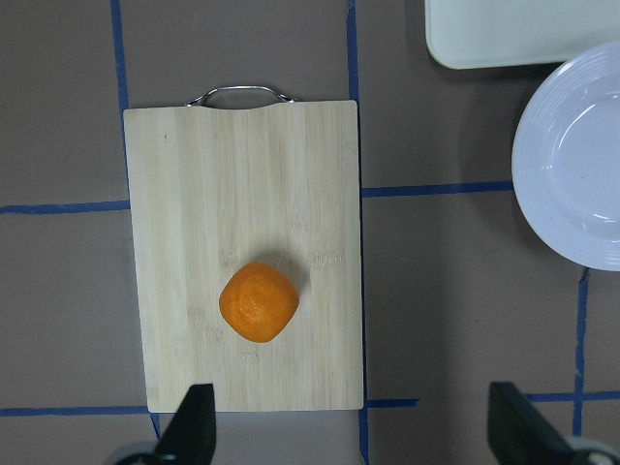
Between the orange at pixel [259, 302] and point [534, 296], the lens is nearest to the orange at pixel [259, 302].
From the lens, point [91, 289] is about 490 millimeters away.
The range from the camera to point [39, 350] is 500 millimeters.
